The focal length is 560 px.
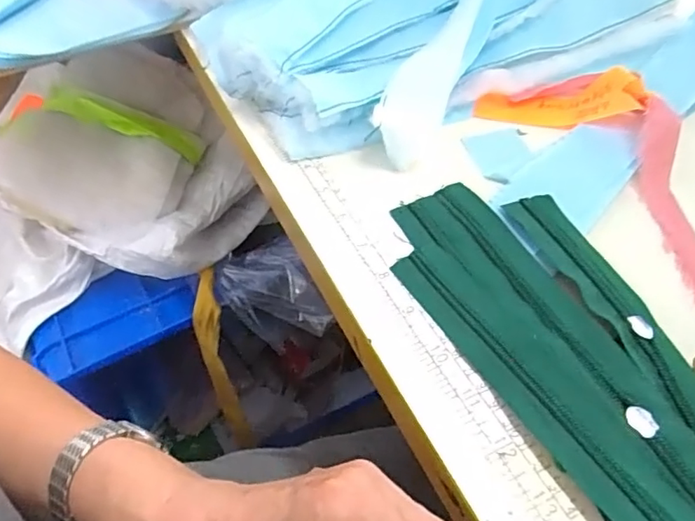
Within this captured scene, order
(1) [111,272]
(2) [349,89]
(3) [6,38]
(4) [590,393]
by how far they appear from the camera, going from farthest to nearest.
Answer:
(1) [111,272], (3) [6,38], (2) [349,89], (4) [590,393]

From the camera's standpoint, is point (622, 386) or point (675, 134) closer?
point (622, 386)

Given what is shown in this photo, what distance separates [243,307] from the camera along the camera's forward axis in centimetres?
62.7

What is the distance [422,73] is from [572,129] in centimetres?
10.6

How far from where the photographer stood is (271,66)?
0.371 meters

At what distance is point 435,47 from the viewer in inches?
16.05

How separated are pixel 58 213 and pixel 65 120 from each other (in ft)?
0.358

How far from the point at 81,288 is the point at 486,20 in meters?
0.504

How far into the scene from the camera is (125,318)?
2.009ft

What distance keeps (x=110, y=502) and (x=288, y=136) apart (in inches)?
9.42

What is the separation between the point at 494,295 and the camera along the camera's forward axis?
0.296m

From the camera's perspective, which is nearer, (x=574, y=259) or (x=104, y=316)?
(x=574, y=259)

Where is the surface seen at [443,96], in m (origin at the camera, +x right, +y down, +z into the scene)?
(0.067, -0.114, 0.391)

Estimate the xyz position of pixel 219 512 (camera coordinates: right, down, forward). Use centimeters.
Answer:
(-4.5, 8.9, 19.9)

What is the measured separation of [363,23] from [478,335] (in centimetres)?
26.3

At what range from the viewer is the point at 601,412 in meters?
0.249

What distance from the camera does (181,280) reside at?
2.098 ft

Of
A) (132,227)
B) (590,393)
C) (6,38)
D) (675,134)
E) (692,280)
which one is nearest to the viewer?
(590,393)

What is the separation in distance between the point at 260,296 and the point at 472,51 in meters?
0.347

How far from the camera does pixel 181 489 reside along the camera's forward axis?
216 mm

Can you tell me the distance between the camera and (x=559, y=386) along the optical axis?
25.8 cm

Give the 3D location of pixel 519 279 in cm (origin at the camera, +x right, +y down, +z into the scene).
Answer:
(9.0, 1.0, 29.9)
